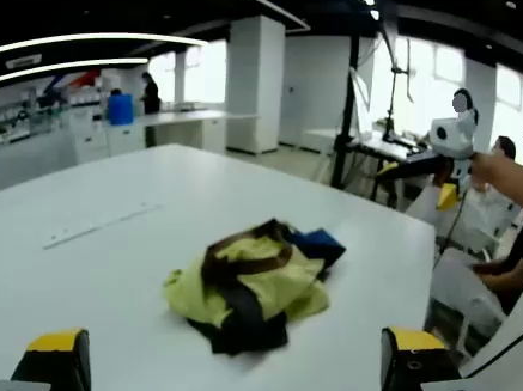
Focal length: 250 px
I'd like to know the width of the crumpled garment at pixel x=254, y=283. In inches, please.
It measures about 5.2 in.
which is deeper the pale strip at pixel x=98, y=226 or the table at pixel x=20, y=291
I'd go with the pale strip.
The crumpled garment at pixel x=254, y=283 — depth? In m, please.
0.287 m, roughly.
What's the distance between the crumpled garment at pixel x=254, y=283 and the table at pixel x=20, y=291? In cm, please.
Best guess: 36.8 cm.
